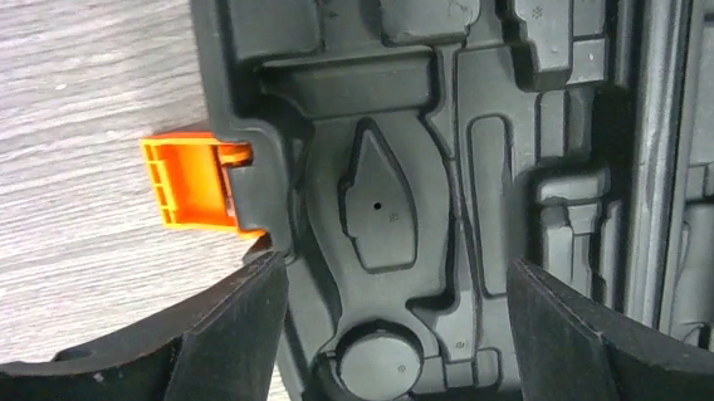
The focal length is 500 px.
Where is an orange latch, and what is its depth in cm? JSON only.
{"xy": [191, 179], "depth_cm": 19.1}
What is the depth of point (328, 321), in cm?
19.0
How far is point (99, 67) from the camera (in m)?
0.178
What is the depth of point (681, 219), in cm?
18.7
